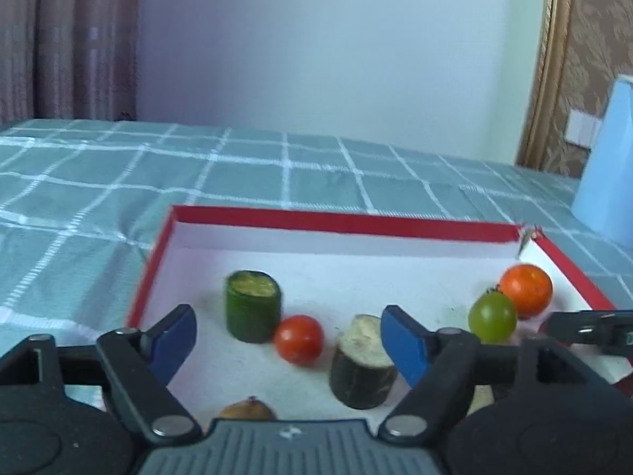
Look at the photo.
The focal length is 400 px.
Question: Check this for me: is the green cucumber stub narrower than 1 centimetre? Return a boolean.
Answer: false

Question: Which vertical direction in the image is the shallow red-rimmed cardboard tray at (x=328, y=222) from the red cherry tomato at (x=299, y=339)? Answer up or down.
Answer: up

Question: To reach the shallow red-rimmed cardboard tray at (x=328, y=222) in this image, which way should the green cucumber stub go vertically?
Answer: up

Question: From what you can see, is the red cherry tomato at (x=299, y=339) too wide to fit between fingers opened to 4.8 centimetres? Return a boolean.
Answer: false

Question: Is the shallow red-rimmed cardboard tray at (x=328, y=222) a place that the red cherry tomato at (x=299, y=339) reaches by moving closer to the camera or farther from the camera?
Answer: farther

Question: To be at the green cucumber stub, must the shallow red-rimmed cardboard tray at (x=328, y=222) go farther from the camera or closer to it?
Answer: closer

